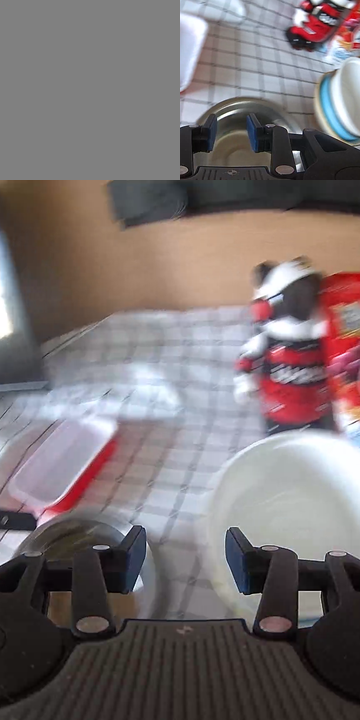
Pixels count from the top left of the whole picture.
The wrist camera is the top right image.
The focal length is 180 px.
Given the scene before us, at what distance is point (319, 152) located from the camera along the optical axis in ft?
0.254

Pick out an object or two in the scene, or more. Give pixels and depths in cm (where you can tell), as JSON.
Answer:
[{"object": "metal bowl", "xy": [245, 108]}, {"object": "blue dishes", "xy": [330, 108], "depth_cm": 27.9}]

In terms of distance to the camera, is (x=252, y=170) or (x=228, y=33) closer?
(x=252, y=170)

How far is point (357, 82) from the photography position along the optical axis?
34.0 cm

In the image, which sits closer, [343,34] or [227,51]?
[227,51]

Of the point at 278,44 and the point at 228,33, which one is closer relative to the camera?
the point at 228,33

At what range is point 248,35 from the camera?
396 millimetres

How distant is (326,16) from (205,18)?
0.265 m

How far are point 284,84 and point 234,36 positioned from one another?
149mm

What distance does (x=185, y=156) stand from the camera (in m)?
0.066

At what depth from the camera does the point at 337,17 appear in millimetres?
363

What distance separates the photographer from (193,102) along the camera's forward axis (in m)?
0.264

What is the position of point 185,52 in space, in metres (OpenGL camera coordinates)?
(-0.154, 0.069, -0.299)

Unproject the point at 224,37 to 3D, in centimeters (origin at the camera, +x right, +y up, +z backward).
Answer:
(-9.4, 11.1, -36.0)

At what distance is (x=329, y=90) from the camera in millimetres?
288

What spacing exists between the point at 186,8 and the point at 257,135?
0.327 metres

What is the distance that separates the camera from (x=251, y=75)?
34.4 centimetres

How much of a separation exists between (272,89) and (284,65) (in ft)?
0.256
